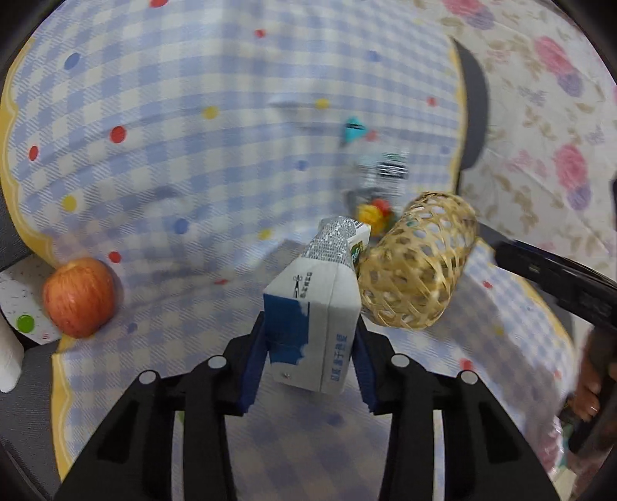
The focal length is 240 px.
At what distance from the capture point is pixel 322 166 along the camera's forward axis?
23.7 cm

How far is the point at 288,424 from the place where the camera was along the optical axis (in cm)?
11.5

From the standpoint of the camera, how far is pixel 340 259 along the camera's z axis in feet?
0.366

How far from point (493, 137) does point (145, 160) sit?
0.632 m

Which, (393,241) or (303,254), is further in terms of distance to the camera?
(393,241)

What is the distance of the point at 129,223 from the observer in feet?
0.519

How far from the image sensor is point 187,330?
16.1cm

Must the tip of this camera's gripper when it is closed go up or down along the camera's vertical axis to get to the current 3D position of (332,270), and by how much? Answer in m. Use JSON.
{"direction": "up", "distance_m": 0.030}

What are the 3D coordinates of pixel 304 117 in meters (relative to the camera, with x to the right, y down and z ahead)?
(-0.004, -0.131, 0.191)

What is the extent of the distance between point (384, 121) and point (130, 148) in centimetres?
25.0

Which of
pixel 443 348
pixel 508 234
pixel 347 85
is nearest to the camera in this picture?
pixel 443 348

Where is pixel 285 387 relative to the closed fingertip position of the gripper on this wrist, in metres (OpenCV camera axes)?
(-0.014, 0.045, 0.002)

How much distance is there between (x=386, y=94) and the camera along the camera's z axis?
8.21 inches

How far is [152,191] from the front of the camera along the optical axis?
0.150 m

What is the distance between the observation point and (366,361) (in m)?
0.081

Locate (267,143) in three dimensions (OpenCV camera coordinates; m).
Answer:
(-0.035, -0.101, 0.185)

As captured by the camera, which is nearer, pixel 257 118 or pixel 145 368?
pixel 145 368

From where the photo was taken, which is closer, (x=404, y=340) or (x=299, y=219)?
(x=404, y=340)

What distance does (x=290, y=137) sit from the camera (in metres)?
0.198

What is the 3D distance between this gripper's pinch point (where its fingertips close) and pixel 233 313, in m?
0.074

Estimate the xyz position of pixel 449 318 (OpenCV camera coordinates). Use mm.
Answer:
(135, 56, 194)

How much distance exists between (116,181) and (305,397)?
0.200 m

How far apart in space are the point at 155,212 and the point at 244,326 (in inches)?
4.64

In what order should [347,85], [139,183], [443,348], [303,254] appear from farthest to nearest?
[347,85], [443,348], [139,183], [303,254]

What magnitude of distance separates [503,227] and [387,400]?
61.8 centimetres

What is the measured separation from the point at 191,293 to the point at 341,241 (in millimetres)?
149

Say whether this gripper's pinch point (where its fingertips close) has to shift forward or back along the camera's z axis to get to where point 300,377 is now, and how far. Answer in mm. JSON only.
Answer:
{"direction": "back", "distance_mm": 21}
